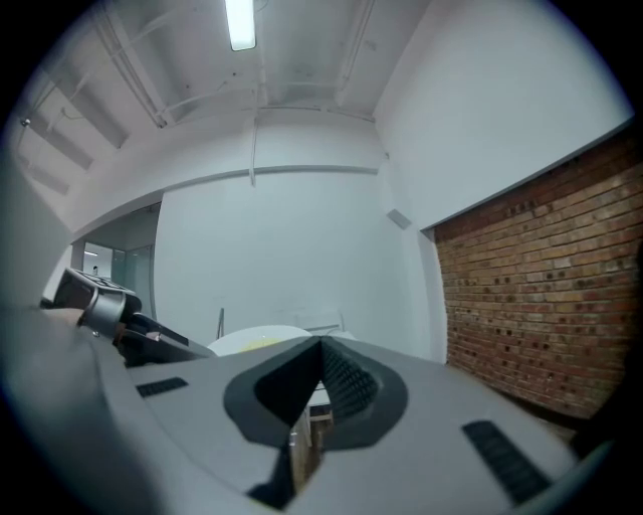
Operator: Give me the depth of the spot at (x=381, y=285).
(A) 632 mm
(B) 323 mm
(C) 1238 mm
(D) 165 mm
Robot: C
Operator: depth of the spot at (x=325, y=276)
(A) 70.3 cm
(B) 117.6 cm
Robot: B
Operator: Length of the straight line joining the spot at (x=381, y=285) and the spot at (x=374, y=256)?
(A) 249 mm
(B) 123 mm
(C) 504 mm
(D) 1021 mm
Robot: A
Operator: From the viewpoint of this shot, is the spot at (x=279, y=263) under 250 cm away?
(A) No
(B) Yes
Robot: B
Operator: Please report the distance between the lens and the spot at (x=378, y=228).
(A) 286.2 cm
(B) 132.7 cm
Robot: B
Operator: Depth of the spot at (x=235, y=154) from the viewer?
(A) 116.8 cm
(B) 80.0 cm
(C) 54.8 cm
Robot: A
